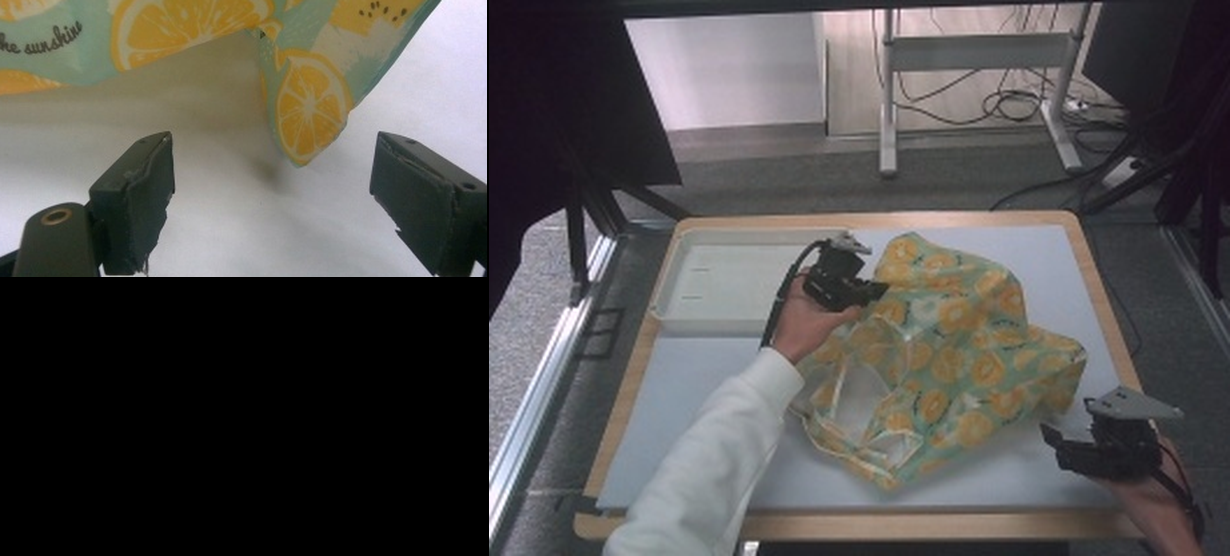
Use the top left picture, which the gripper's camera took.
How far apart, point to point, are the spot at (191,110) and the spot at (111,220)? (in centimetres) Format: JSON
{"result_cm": 11.1}
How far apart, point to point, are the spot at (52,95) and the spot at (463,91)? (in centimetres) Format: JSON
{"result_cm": 25.7}
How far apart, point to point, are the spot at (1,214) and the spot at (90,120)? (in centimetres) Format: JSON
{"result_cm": 6.0}
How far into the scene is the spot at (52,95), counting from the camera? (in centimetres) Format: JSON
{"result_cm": 17.4}
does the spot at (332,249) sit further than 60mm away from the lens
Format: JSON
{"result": true}
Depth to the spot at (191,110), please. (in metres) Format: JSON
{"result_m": 0.172}
